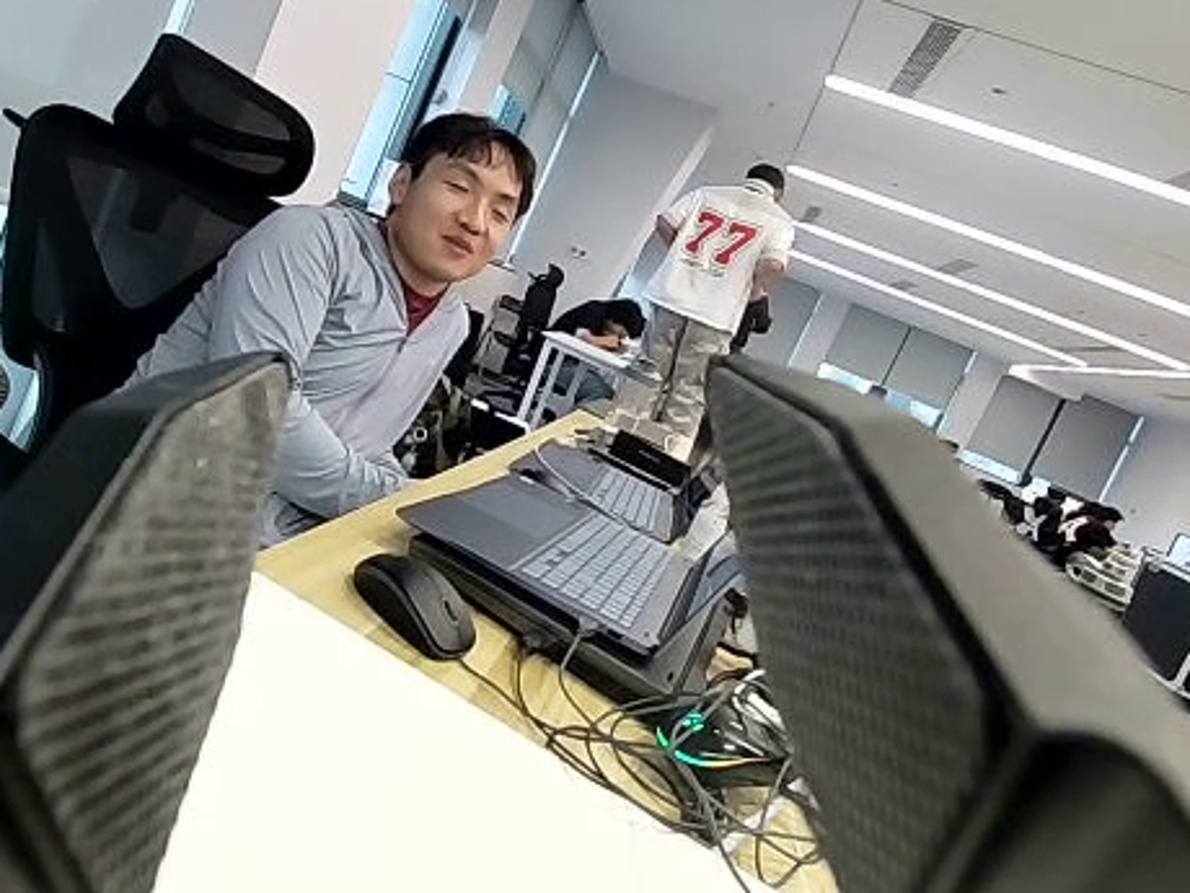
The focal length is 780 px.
Ranking the laptop at (570, 555) and the mouse at (415, 599) by distance from the camera, which comes out farther? The laptop lies farther out.
Could you tell me whether the mouse at (415, 599) would fit into a gap 2 centimeters wide? (Y/N) N
The mouse at (415, 599) — real length? 10.1 centimeters end to end.
Find the real distance, not the image one, between the mouse at (415, 599) and the laptop at (570, 555). Best guess: 23.9 centimeters.
